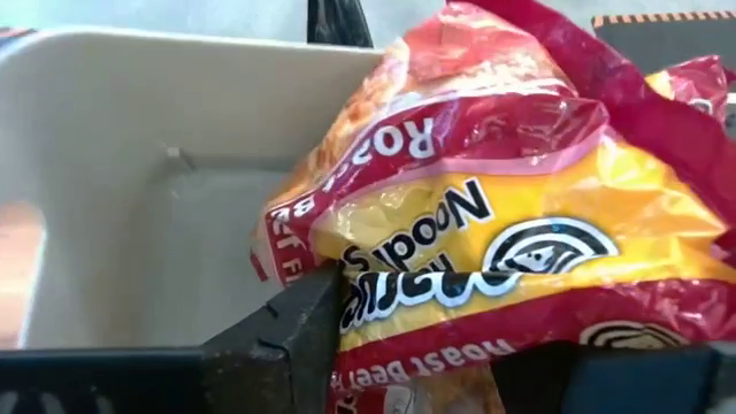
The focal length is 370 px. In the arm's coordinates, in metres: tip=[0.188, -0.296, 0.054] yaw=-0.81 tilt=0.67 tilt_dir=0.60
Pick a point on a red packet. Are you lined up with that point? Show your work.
Red packet: pixel (483, 253)
Going straight down, the gripper lands at: (411, 270)
Error right in the picture ≈ 0.005 m
Error up in the picture ≈ -0.003 m
Picture right, in the arm's axes = (cos(yaw), sin(yaw)) = (cos(-0.81), sin(-0.81)) = (0.689, -0.724)
Picture up, in the arm's axes = (-sin(yaw), cos(yaw)) = (0.724, 0.689)
Move = error right × picture right + error up × picture up = 0.005 × (0.689, -0.724) + (-0.003) × (0.724, 0.689) = (0.001, -0.006) m
Goal = tip + move = (0.188, -0.296) + (0.001, -0.006) = (0.189, -0.302) m
Length of the move = √(0.001² + (-0.006)²) = 0.006 m
Lined up (within 0.02 m)? 0.006 < 0.02, so yes
